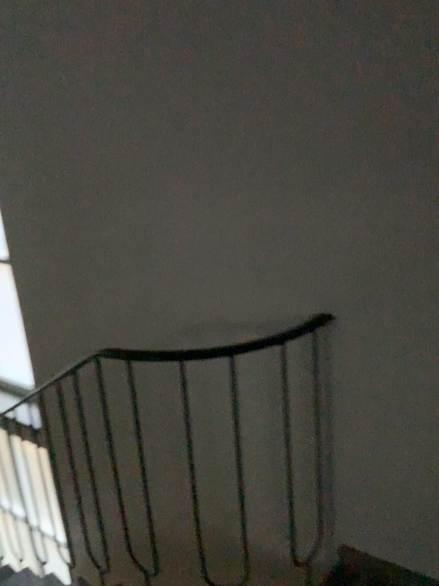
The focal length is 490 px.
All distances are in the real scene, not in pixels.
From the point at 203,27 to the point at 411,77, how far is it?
66cm

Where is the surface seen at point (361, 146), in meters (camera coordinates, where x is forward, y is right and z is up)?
(1.32, 0.38, 0.38)

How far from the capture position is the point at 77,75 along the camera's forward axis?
1859mm

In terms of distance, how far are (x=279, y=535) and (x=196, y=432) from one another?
1.64ft

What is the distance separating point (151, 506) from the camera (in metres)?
2.22

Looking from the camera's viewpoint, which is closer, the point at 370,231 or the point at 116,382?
the point at 370,231

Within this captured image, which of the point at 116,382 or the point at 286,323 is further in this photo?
the point at 116,382

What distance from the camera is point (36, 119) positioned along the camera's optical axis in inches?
81.5

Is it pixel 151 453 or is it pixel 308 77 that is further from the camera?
pixel 151 453

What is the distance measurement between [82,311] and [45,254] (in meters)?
0.33

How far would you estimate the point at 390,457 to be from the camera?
1525mm

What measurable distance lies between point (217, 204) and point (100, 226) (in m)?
0.61

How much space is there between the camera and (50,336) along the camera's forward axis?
7.93 feet

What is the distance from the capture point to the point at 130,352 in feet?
6.82

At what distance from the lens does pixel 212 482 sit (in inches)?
79.6

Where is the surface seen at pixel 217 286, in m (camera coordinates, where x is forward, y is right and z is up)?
(1.74, 0.00, 0.00)

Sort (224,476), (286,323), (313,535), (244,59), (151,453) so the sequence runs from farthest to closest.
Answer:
1. (151,453)
2. (224,476)
3. (313,535)
4. (286,323)
5. (244,59)

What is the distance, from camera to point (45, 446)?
206 centimetres

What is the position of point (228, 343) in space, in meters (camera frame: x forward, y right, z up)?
(1.78, 0.04, -0.21)

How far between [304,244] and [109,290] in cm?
95

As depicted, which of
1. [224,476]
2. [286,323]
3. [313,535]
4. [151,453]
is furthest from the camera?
[151,453]

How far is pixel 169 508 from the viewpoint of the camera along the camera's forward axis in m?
2.22

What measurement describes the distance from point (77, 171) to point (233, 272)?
0.82 metres
